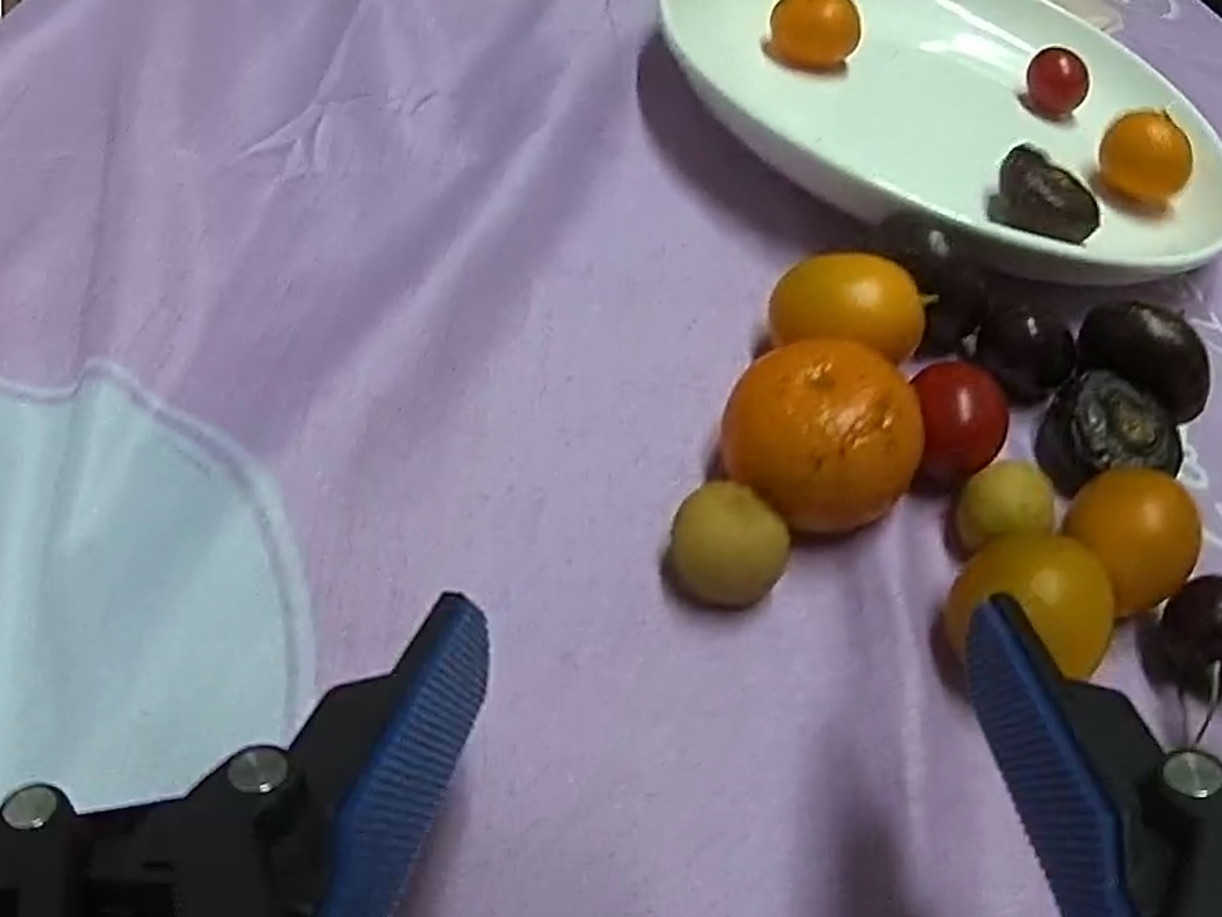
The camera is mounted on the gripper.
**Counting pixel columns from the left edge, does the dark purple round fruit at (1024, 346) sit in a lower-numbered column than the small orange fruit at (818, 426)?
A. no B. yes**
A. no

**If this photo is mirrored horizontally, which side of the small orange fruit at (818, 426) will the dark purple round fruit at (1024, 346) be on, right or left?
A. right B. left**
B. left

